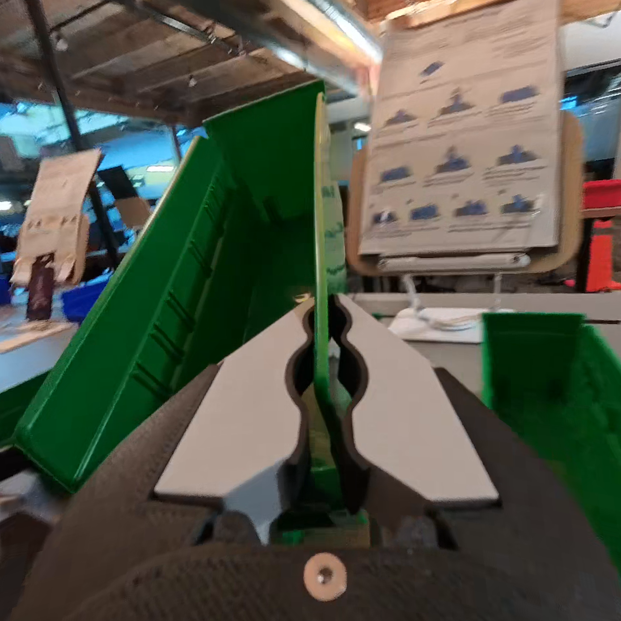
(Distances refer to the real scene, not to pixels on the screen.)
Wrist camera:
How far is it from the spot at pixel [285, 520] over to the spot at pixel [552, 463]? approximately 299 millimeters
How far is it from the spot at pixel [372, 336] over to the spot at pixel [513, 261]? approximately 477 millimeters
How far is it from the spot at pixel [280, 471] over to the spot at pixel [72, 207]? approximately 1375 millimeters
Camera distance of the spot at pixel [285, 520]? approximately 134 millimeters
Which has the larger depth value, the spot at pixel [552, 463] or the spot at pixel [72, 207]? the spot at pixel [72, 207]
If I'm looking through this camera, how far away is the spot at pixel [372, 336]? approximately 105 millimeters
Which is closer: the spot at pixel [513, 261], the spot at pixel [150, 34]? the spot at pixel [513, 261]
